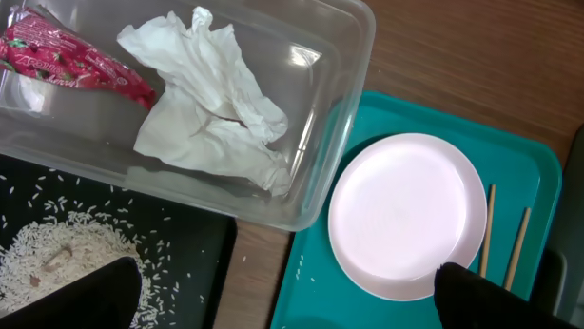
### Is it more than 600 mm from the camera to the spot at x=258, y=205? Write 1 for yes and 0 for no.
0

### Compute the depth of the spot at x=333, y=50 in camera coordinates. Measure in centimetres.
33.7 cm

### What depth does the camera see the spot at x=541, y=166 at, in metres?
0.380 m

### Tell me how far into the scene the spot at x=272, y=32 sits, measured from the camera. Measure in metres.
0.324 m

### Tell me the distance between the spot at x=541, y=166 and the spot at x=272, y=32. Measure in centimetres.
36.2 cm

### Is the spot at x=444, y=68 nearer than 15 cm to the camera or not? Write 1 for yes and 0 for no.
0

